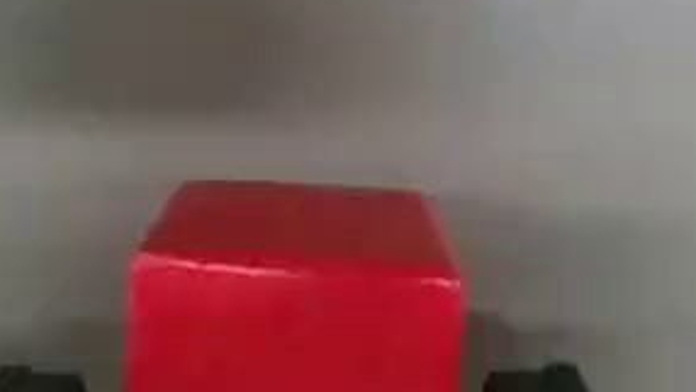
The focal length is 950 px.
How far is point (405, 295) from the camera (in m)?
0.132
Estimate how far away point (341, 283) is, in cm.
13.1
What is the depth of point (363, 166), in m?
0.180
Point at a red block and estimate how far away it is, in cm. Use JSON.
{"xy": [290, 308], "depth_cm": 13.2}
